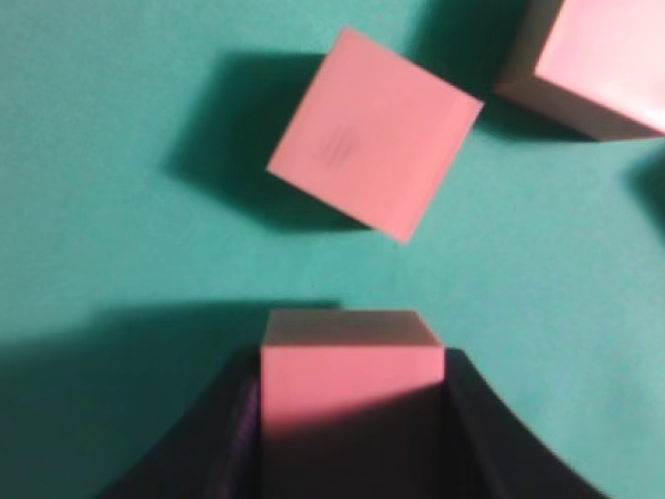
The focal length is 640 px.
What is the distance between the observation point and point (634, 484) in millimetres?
159

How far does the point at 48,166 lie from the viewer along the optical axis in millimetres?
145

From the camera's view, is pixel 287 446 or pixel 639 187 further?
pixel 639 187

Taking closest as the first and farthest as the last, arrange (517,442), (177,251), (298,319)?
(517,442) < (298,319) < (177,251)

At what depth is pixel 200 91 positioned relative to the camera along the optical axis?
0.144m

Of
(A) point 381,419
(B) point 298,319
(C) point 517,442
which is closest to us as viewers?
(C) point 517,442

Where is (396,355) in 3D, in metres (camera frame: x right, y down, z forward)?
(0.010, 0.017, 0.105)

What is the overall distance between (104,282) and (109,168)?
0.026 m

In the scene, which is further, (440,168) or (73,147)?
(73,147)

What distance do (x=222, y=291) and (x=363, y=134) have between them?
0.055m

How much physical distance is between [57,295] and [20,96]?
0.148 ft

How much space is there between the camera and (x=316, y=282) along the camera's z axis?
0.151m

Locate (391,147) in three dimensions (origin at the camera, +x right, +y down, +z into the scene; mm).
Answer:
(11, -19, 117)

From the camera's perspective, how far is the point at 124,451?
0.499 feet

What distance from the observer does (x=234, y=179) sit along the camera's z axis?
5.75 inches

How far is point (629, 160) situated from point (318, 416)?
0.099m

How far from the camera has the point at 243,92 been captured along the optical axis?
0.144 meters

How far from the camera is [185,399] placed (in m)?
0.151

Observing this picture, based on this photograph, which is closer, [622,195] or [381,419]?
[381,419]

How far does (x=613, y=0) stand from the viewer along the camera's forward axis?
116mm

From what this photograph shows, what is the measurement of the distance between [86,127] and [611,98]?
0.365 ft

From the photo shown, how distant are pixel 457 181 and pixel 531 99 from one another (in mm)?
25

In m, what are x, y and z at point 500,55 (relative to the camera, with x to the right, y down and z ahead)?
(0.040, -0.046, 0.146)
